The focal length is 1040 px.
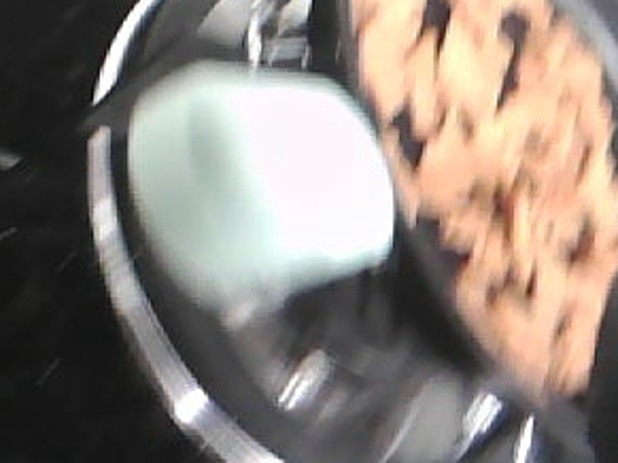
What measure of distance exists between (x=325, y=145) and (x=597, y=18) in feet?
0.62

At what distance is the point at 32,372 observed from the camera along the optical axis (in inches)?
9.56

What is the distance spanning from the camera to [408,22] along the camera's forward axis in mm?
255

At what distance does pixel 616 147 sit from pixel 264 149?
0.661 ft

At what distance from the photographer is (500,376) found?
210 millimetres

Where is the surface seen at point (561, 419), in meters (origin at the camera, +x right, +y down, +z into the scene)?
(0.051, 0.038, 0.218)

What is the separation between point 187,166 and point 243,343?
0.13 meters

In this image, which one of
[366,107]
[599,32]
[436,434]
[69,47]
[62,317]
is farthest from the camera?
[599,32]

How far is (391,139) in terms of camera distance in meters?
0.25

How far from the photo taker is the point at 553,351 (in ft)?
0.84

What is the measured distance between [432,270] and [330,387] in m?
0.08

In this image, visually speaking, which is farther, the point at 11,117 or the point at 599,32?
the point at 599,32

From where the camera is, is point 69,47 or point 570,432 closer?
point 570,432

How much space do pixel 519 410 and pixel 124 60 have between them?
0.14 m

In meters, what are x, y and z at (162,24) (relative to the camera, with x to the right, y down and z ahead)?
(-0.040, -0.056, 0.277)

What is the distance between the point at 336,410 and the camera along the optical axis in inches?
11.00

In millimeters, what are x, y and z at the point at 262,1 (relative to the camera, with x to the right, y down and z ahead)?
(-14, -70, 310)

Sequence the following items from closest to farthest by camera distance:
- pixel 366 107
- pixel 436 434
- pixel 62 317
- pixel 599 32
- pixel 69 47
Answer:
pixel 366 107
pixel 62 317
pixel 69 47
pixel 436 434
pixel 599 32

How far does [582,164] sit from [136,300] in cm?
12.7

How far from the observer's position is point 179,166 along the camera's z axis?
136mm

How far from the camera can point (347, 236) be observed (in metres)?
0.16

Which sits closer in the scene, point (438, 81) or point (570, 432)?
point (570, 432)

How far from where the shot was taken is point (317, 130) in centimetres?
16.2
